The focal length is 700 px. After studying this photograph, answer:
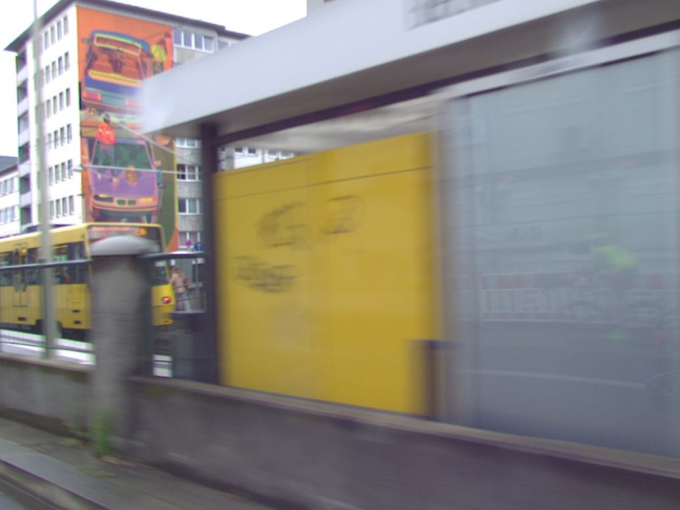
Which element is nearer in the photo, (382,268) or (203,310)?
(382,268)

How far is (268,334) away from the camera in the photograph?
4.89 meters

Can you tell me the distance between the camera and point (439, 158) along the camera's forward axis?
387 cm

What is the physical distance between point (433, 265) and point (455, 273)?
302 mm

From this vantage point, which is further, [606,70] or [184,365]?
[184,365]

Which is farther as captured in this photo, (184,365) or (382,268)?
(184,365)

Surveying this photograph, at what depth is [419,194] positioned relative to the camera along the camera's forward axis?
3891 millimetres

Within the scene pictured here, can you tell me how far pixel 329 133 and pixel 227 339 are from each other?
1811mm

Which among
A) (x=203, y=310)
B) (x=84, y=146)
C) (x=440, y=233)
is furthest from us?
(x=84, y=146)

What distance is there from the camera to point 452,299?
11.8 feet

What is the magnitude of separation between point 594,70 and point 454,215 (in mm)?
990

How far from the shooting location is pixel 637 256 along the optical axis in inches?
115

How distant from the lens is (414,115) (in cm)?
512

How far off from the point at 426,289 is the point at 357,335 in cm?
63

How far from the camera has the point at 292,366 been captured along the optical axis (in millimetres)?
16636

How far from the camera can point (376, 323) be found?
413 centimetres

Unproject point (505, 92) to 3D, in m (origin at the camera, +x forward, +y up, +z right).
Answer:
(3.34, 0.76, 0.81)

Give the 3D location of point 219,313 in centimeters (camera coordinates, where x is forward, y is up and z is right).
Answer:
(526, -42, -86)

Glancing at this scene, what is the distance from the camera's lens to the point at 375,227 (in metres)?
4.13

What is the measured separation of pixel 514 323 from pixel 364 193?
4.29 ft

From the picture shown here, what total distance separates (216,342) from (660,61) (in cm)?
359

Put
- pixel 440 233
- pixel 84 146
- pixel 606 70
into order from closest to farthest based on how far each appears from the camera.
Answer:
pixel 606 70
pixel 440 233
pixel 84 146

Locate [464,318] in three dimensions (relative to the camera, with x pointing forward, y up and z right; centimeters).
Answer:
(352, -32, 63)
